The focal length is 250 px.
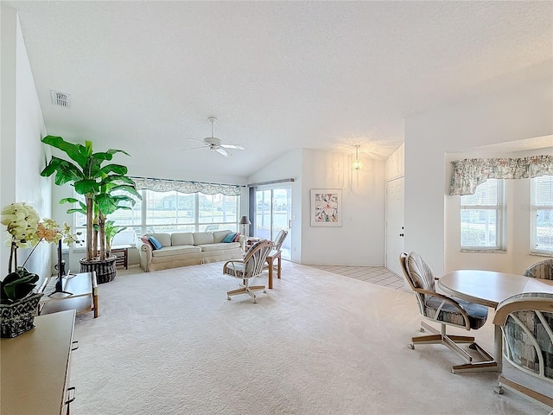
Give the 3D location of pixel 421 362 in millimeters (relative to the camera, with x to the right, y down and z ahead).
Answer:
(1332, 1427, 2291)

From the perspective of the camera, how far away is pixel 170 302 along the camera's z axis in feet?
12.2

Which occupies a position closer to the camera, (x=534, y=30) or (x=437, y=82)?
(x=534, y=30)

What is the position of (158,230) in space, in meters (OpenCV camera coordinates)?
(-3.28, 0.64, 6.92)

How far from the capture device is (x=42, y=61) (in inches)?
115

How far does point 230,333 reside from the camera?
2803mm

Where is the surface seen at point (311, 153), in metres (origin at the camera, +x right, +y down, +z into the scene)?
(0.89, -1.38, 6.36)

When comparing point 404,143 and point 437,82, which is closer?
point 437,82

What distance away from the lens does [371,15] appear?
2.25 metres

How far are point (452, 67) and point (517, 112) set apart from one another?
1194 mm

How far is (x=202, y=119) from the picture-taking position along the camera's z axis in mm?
4621

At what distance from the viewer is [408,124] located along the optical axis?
13.7 feet

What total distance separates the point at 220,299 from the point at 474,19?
14.3 ft

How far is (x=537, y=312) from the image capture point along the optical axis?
1.56m

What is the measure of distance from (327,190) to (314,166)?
0.69 m

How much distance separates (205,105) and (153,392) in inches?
150

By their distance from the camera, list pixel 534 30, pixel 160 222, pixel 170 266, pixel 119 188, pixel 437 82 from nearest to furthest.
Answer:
1. pixel 534 30
2. pixel 437 82
3. pixel 119 188
4. pixel 170 266
5. pixel 160 222

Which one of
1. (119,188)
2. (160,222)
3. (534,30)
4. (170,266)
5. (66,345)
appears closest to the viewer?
(66,345)

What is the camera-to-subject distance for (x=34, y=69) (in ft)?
9.98

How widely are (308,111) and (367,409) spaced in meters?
4.01

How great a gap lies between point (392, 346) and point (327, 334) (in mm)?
660

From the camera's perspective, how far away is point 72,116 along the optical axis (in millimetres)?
4242

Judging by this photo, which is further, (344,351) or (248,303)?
(248,303)
